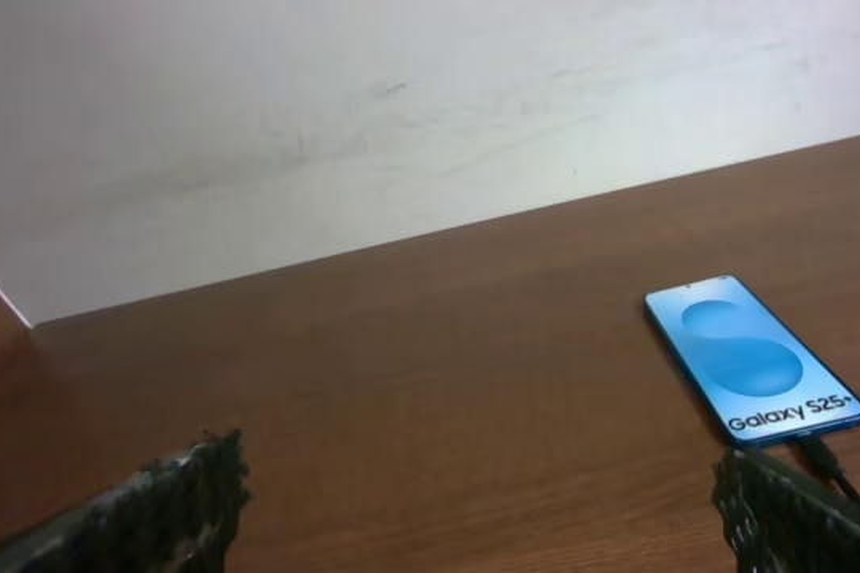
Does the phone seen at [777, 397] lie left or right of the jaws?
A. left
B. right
B. right
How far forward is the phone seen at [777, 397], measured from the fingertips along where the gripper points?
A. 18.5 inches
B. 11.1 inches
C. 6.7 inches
C. 6.7 inches
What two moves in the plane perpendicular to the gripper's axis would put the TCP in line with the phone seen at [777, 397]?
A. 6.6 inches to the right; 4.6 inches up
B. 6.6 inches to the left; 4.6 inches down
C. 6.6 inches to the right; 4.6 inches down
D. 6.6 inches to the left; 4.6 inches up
C. 6.6 inches to the right; 4.6 inches down
